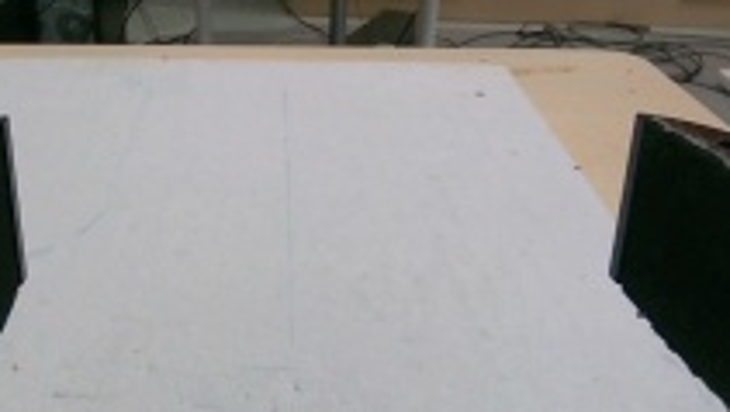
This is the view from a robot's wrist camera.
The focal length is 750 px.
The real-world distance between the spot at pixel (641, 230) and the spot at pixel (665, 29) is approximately 299.8 cm.
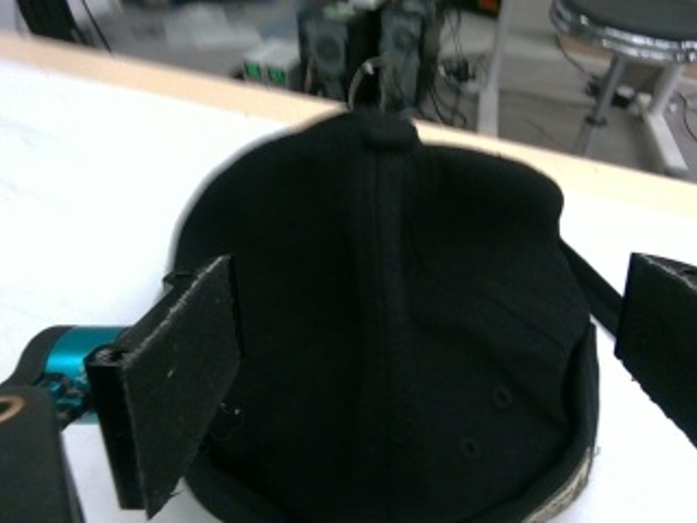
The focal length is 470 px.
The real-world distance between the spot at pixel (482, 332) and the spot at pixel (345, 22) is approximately 141.4 cm.
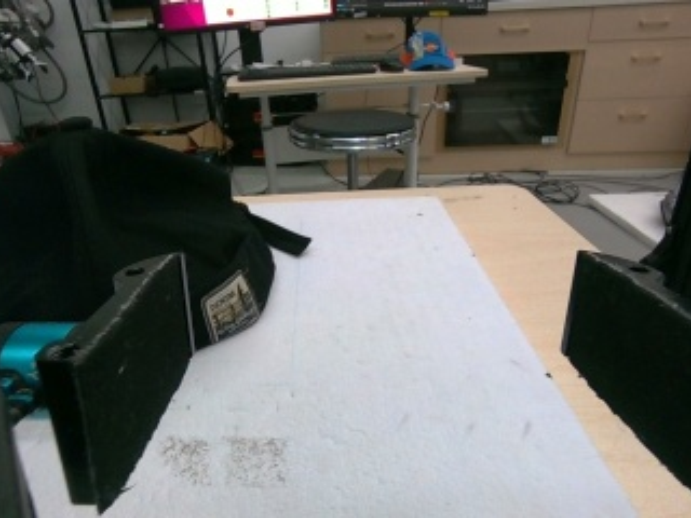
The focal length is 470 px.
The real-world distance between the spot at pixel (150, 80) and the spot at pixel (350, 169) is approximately 219.6 cm.
